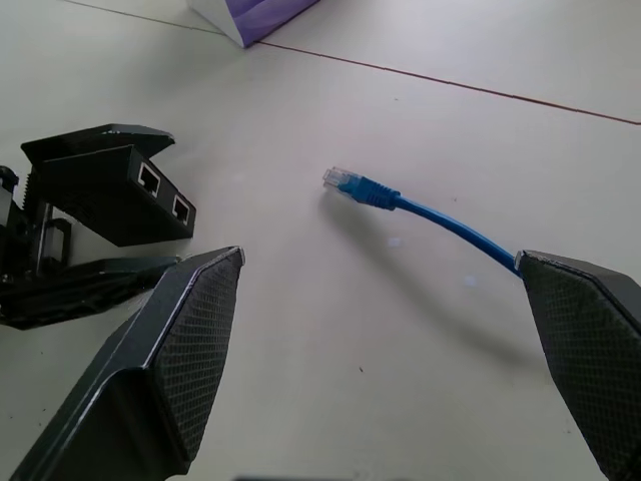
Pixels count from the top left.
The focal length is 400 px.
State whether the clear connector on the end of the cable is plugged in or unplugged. unplugged
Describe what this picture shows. A gripper's dark textured jaws frame a pale surface, with a blue network cable by the right jaw, a black device with two ports held by another dark gripper on the left, and part of a purple and white object at the top.
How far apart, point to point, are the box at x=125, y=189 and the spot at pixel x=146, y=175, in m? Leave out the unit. 0.012
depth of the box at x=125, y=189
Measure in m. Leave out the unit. 0.168
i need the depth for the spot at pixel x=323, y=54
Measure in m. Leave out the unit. 0.269
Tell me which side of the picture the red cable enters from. The cable is blue, not red, and it extends in from the right side.
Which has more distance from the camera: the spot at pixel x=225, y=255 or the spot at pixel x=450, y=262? spot at pixel x=450, y=262
